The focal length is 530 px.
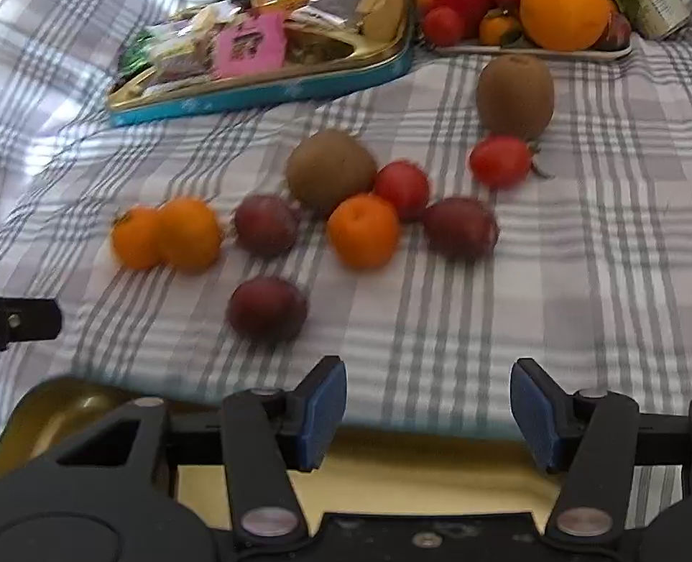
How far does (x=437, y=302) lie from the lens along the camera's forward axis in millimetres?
275

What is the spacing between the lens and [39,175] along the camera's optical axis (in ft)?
1.568

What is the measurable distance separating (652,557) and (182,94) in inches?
18.82

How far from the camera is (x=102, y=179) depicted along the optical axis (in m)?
0.427

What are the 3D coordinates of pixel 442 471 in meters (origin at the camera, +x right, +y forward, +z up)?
(0.042, 0.233, -0.088)

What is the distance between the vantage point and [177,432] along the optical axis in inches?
3.61

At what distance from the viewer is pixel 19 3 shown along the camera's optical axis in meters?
0.428

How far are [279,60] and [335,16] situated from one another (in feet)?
0.212

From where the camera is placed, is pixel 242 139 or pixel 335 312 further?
pixel 242 139

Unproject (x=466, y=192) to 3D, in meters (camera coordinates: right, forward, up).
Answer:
(0.073, 0.321, 0.055)

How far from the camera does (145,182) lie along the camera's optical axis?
1.333 ft

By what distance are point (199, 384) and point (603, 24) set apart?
1.264 ft

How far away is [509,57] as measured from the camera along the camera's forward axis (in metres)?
0.311

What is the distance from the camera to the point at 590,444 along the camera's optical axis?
0.072m

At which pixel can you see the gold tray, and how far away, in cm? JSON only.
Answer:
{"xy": [417, 473], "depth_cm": 23.6}

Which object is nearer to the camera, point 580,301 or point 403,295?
point 580,301

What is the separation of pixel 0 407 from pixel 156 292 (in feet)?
0.469

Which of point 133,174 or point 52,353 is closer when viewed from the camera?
point 52,353
